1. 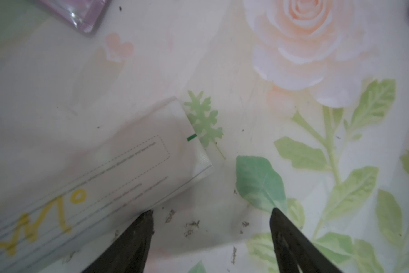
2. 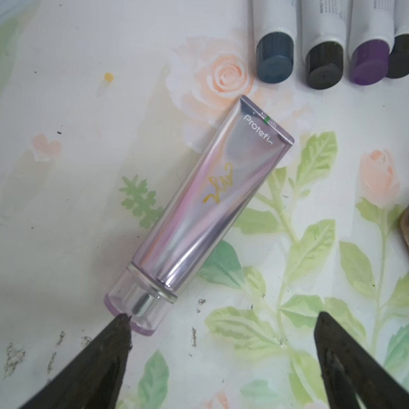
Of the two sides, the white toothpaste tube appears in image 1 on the left.
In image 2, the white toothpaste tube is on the right.
